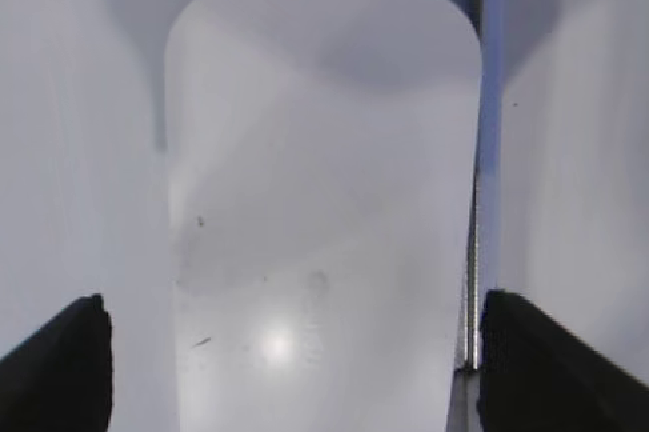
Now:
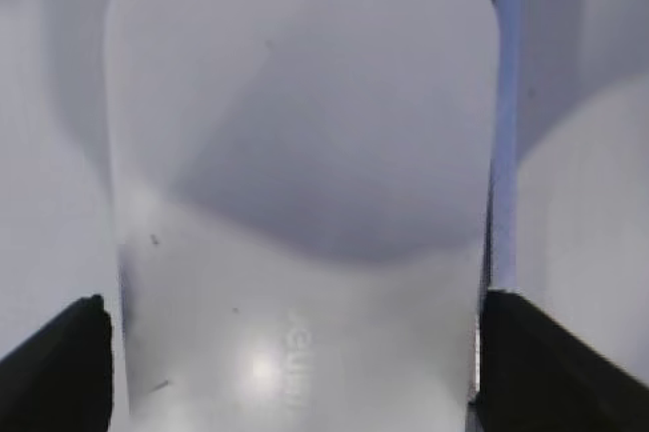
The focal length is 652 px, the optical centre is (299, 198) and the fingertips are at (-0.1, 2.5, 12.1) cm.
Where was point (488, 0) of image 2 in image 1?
[474, 34]
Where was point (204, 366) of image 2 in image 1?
[236, 327]
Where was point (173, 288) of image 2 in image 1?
[210, 259]
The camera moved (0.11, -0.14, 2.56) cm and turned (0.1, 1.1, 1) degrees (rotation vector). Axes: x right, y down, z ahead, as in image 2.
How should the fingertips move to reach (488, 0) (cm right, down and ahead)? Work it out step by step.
In image 1: (474, 34)
Lens distortion: small
Corrected for the turn = (474, 34) rotated by (-0.1, -1.1, -1) degrees = (458, 33)
Shift in y = 33 - 0 = 33 px
Pixels from centre = 33 - 198 = -165 px
Depth = (focal length * move down - pixels from centre * move ahead) / shift = (652 * (-0.14) - (-165) * 2.56) / 33 = (-91.28 - (-422.4)) / 33 = 331.12 / 33 = 10.0 cm
Right of the camera = (x - centre x) * depth / focal length = (488 - 299) * 10.0 / 652 = 2.9 cm
Down from the camera = (y - centre y) * depth / focal length = (0 - 198) * 10.0 / 652 = -3.0 cm
From the fingertips = (right, down, depth) - fingertips = (2.9, -3.0, 10.0) - (-0.1, 2.5, 12.1) = (3.0, -5.5, -2.1) cm
Between the fingers? no
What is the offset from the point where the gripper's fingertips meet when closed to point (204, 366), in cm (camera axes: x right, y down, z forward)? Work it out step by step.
In image 1: (236, 327)
Lens distortion: small
Corrected for the turn = (236, 327) rotated by (-0.1, -1.1, -1) degrees = (226, 330)
Shift in y = 330 - 366 = -36 px
Pixels from centre = 330 - 198 = 132 px
Depth = (focal length * move down - pixels from centre * move ahead) / shift = (652 * (-0.14) - 132 * 2.56) / (-36) = (-91.28 - 337.92) / (-36) = -429.2 / (-36) = 11.9 cm
Right of the camera = (x - centre x) * depth / focal length = (204 - 299) * 11.9 / 652 = -1.7 cm
Down from the camera = (y - centre y) * depth / focal length = (366 - 198) * 11.9 / 652 = 3.1 cm
From the fingertips = (right, down, depth) - fingertips = (-1.7, 3.1, 11.9) - (-0.1, 2.5, 12.1) = (-1.6, 0.6, -0.2) cm
Between the fingers? yes
